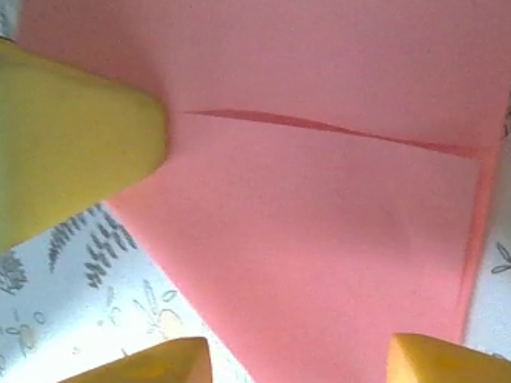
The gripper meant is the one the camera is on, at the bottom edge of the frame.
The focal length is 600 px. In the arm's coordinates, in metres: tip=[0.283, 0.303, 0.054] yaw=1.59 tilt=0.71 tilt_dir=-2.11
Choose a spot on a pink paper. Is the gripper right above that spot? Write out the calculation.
Pink paper: at (344, 259)
Going straight down, the gripper lands at: (412, 291)
Offset right in the image ≈ -0.016 m
Offset up in the image ≈ 0.004 m
Image right, in the arm's axes = (cos(yaw), sin(yaw)) = (cos(1.59), sin(1.59)) = (-0.019, 1.000)
Image up, in the arm's axes = (-sin(yaw), cos(yaw)) = (-1.000, -0.019)
Move = offset right × image right + offset up × image up = -0.016 × (-0.019, 1.000) + 0.004 × (-1.000, -0.019) = (-0.004, -0.016) m
Target = tip + move = (0.283, 0.303) + (-0.004, -0.016) = (0.279, 0.287) m
Length of the move = √((-0.004)² + (-0.016)²) = 0.016 m
Lined up (within 0.02 m)? 0.016 < 0.02, so yes
